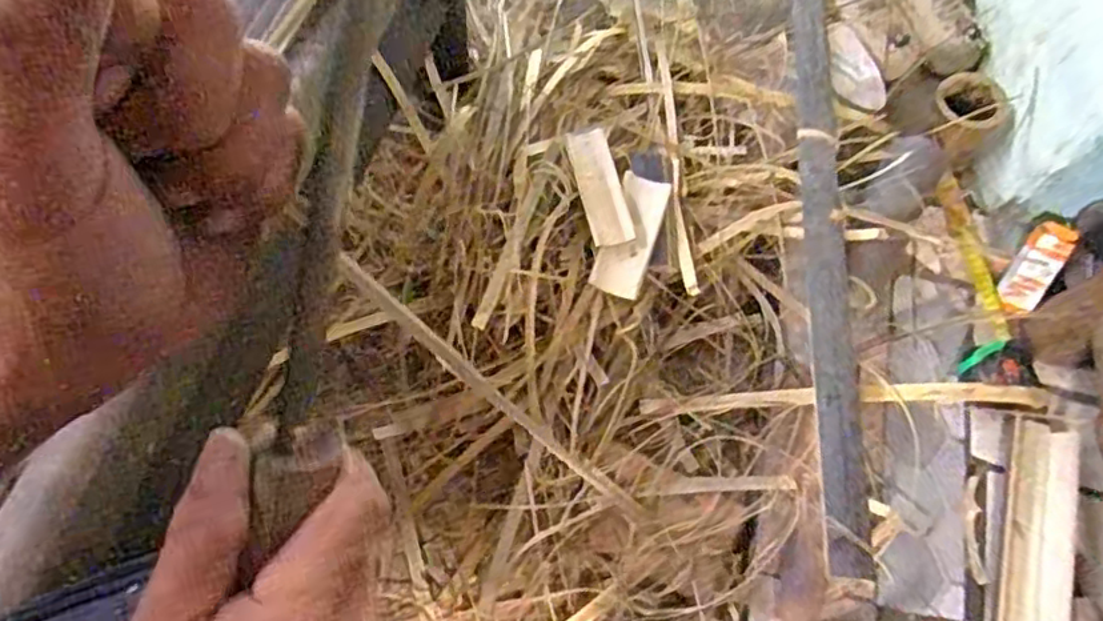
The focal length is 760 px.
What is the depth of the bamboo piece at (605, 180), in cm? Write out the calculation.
Opposite edges: (582, 130), (617, 246)
Physical size ≈ 13.5 cm
Size in pixels = √((617 - 582)² + (246 - 130)²) = 121 px
Depth = focal length × physical size / size in pixels = 760 × 13.5 / 121 = 84.8 cm
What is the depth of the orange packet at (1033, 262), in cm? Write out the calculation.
Opposite edges: (1064, 222), (1006, 314)
Physical size ≈ 12.9 cm
Size in pixels = √((1064 - 1006)² + (314 - 222)²) = 109 px
Depth = focal length × physical size / size in pixels = 760 × 12.9 / 109 = 89.9 cm
